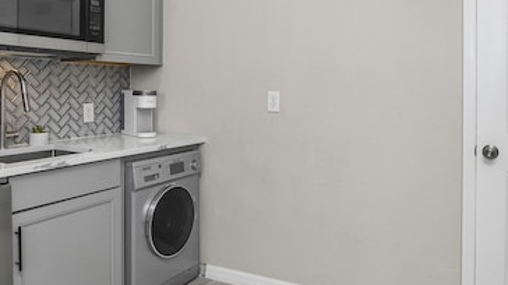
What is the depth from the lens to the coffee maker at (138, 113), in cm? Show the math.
Edge pixels: (140, 90), (140, 137)
Real size across the view ≈ 30.7 cm
Size in pixels = 137 − 90 = 47 px
Focal length ≈ 480 px
Distance from the camera = focal length × real size / size in pixels = 480 × 30.7 / 47 = 313.5 cm
